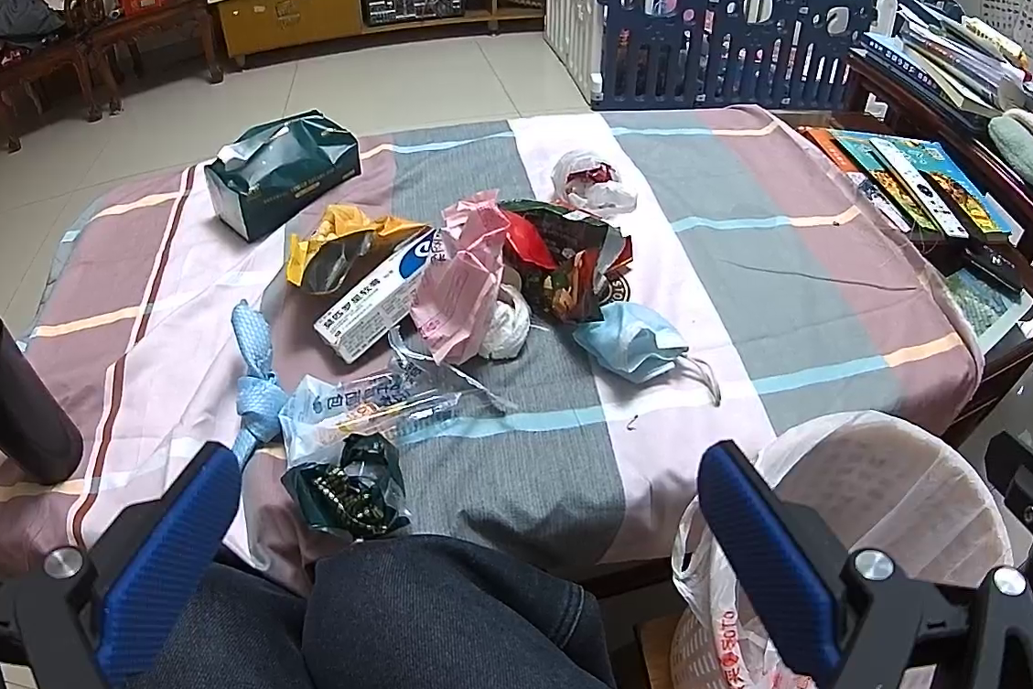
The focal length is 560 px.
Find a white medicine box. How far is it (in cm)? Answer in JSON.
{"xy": [381, 295], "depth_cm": 44.5}
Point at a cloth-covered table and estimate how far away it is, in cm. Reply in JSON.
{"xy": [765, 285], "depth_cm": 48.5}
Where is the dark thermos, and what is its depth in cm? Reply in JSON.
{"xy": [1, 388], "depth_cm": 28.9}
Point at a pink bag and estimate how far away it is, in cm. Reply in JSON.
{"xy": [463, 276], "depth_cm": 39.6}
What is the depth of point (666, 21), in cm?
156.7
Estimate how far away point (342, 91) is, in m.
2.029
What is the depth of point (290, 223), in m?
0.571
